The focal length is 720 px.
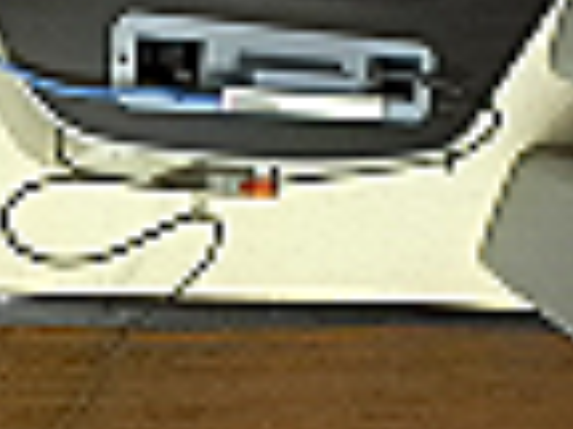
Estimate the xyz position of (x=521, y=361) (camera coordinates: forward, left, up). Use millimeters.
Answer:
(1208, -391, -245)

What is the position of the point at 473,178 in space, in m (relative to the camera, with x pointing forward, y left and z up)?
(1.021, -0.264, 0.051)

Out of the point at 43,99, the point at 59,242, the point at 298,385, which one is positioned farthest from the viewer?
the point at 298,385

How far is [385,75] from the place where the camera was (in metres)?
0.480

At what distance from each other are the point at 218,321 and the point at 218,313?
0.011 m

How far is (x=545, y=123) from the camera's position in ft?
3.368

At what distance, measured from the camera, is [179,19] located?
0.411 metres

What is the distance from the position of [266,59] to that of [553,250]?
25.02 inches

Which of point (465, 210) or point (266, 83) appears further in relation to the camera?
point (465, 210)

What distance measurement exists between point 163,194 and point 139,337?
195mm

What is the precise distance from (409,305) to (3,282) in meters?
0.556

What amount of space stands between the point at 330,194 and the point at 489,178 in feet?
0.826

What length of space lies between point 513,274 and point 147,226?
50.6 cm

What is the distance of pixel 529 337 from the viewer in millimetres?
1199

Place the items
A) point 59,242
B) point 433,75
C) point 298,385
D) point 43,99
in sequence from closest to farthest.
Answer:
point 43,99 → point 433,75 → point 59,242 → point 298,385

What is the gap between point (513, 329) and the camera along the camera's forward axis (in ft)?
3.746

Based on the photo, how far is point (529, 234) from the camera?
0.984 metres

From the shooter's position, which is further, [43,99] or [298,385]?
[298,385]

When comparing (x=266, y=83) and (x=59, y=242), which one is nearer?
(x=266, y=83)

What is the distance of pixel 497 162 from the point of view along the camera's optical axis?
1024mm

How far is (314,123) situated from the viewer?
46.4 cm

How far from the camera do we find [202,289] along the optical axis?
90.6 cm

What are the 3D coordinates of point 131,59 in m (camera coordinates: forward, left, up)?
(0.406, 0.088, 0.088)
